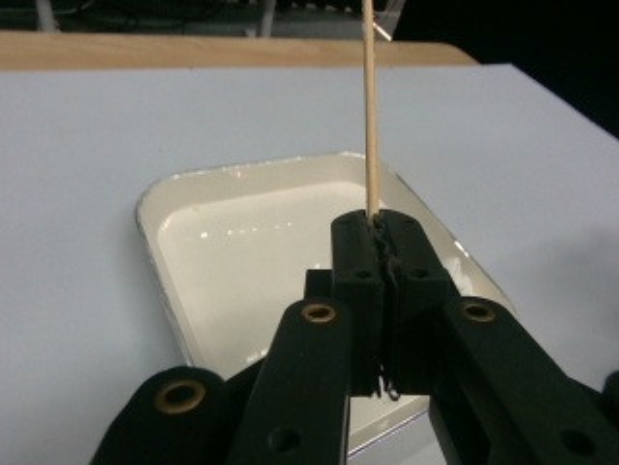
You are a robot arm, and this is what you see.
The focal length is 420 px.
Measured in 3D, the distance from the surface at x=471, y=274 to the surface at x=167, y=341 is 0.150 metres.
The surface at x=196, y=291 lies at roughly 0.190 metres from the camera.
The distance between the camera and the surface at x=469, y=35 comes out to 1.039 metres.
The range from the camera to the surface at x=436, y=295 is 0.076 metres.
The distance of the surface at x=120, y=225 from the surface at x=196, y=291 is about 0.053 metres.
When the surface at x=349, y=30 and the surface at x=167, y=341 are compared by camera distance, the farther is the surface at x=349, y=30.
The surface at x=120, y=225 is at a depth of 0.208 metres.
